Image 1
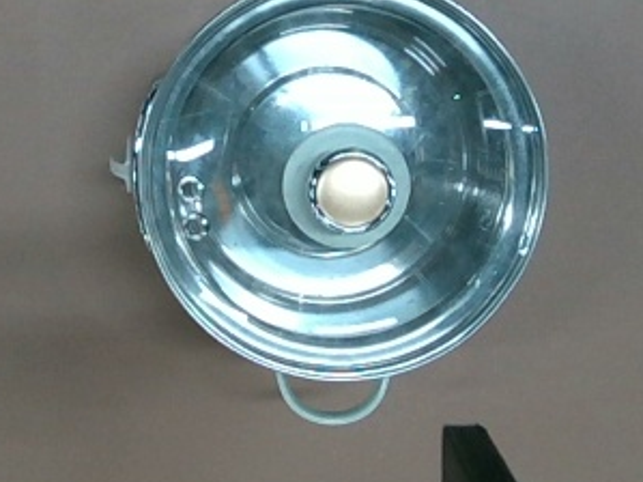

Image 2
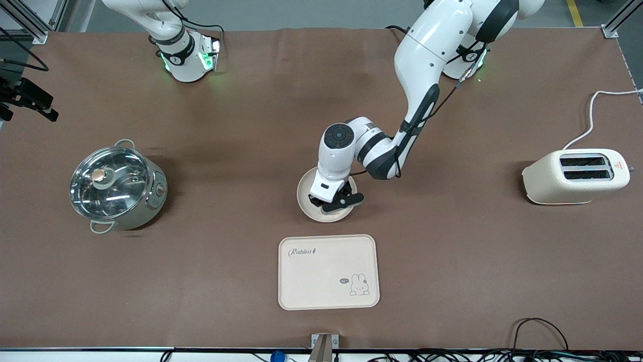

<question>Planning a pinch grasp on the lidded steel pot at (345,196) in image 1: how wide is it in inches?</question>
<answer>9.5 in</answer>
